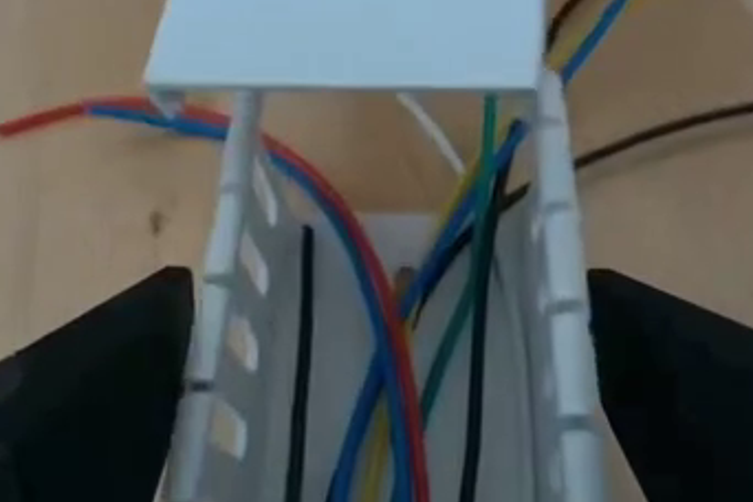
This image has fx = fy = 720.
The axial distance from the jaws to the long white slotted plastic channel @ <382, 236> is 0.039 m.
